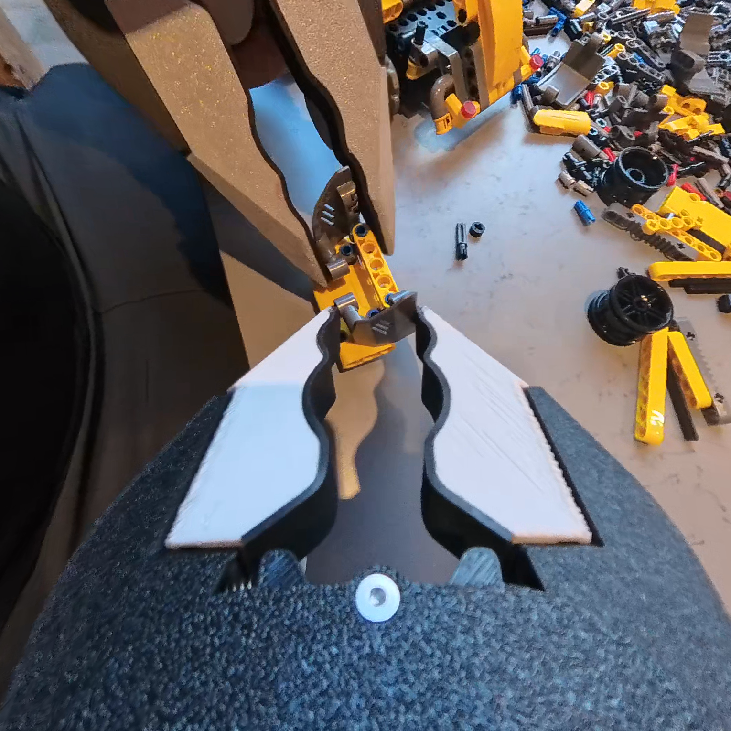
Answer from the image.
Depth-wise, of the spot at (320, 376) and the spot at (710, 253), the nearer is the spot at (320, 376).
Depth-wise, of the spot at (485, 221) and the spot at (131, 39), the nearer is the spot at (131, 39).
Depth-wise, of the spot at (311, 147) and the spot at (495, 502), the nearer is the spot at (495, 502).
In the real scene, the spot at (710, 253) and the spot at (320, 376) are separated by 0.242 m, point to point.
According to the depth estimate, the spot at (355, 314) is 0.144 m from the camera.
